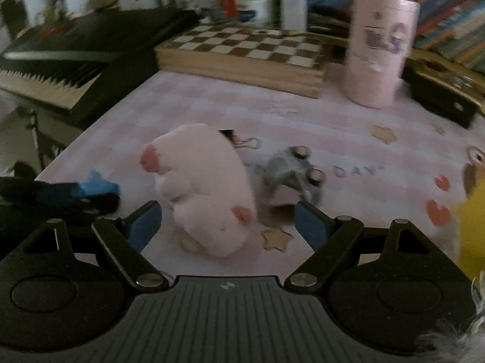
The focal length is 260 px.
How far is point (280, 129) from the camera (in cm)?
31.4
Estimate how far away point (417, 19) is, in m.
0.377
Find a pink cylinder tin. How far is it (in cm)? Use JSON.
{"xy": [381, 47], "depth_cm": 27.4}
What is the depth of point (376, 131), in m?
0.296
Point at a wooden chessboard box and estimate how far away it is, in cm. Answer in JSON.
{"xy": [242, 55], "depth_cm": 37.4}
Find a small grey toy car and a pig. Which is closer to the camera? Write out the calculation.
Small grey toy car: at (293, 177), depth: about 20.9 cm
Pig: at (205, 189), depth: about 18.1 cm
Depths: 18.1 < 20.9
Answer: pig
